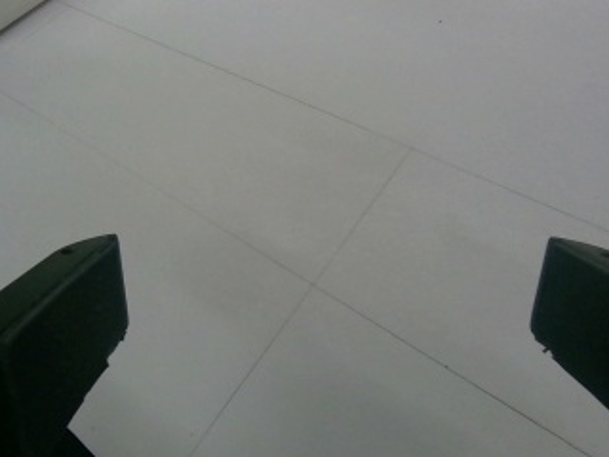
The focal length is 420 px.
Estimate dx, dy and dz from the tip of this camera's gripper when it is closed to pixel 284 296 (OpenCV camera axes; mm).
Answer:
(-14, 24, 76)

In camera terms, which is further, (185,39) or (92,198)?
(185,39)

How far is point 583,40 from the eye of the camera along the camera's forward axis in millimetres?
248

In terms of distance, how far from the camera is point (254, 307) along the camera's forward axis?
0.617 ft

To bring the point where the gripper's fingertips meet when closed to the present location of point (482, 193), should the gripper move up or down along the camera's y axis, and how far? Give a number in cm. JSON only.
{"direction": "up", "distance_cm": 2.4}

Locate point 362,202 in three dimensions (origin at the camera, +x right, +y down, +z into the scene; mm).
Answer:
(29, -13, 209)

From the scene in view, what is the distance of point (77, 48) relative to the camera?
0.298 meters

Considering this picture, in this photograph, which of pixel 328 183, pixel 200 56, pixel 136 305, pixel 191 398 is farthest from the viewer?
pixel 200 56

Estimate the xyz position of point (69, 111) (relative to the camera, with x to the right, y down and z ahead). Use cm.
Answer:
(-15.5, -7.7, 26.6)

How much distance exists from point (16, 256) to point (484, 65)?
28.5cm

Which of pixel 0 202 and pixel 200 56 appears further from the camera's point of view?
pixel 200 56

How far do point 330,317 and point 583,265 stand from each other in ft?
0.375

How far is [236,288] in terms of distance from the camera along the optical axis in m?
0.193

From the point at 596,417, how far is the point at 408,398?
6.6 cm

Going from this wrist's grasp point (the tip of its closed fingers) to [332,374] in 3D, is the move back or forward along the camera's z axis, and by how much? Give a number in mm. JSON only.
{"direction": "forward", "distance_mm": 58}

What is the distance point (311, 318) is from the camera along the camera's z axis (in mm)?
183

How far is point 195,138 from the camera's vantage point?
9.57 inches

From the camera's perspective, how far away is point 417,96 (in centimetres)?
24.1

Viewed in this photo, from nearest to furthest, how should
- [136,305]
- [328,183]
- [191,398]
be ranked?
[191,398]
[136,305]
[328,183]

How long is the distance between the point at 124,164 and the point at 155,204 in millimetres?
38

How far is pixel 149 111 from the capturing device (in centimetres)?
25.8

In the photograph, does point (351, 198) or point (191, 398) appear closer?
point (191, 398)

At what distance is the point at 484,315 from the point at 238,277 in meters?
0.109

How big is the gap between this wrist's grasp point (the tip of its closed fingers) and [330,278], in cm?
8.0

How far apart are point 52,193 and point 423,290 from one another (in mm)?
210

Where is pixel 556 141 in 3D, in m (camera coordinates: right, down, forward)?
(0.128, -0.044, 0.214)

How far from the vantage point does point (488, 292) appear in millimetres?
180
